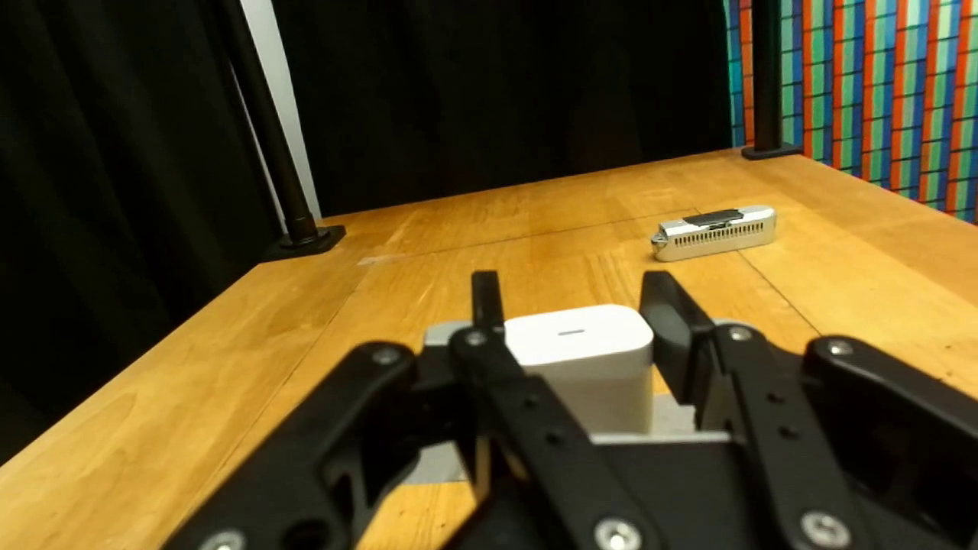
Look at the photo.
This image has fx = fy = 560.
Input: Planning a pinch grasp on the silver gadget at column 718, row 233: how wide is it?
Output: Around 3.0 centimetres.
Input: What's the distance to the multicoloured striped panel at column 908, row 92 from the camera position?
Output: Around 82.1 centimetres.
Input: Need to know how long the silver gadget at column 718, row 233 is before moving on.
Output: Around 9.0 centimetres.
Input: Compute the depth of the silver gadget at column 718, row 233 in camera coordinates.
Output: Around 41.4 centimetres.
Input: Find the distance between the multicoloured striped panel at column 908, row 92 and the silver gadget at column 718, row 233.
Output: Around 64.6 centimetres.
